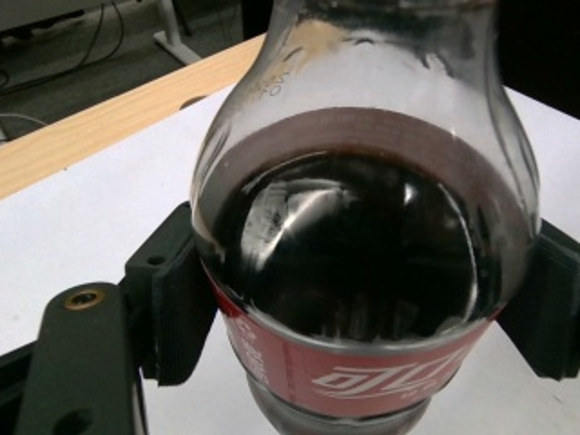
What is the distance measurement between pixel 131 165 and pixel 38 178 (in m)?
0.086

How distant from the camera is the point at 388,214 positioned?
0.065 meters

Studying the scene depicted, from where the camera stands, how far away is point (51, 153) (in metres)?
0.381

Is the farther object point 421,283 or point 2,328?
point 2,328

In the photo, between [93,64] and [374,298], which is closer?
[374,298]

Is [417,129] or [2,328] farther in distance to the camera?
[2,328]

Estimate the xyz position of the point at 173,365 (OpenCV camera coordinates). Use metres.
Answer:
(-0.024, 0.030, 0.082)

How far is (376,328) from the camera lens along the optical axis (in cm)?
6.6

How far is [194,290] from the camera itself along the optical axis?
8.7 centimetres

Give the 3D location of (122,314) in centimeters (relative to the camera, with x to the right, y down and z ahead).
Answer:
(-2.9, 1.7, 7.0)

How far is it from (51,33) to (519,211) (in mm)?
2160

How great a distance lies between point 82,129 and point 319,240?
1.334ft

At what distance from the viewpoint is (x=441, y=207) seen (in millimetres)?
65

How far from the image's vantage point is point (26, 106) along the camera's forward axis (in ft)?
4.699

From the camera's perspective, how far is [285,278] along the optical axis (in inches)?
2.71

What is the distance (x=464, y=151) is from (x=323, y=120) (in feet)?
0.080

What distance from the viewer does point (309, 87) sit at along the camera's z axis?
6.6 cm

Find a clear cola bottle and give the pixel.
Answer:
[361,263]
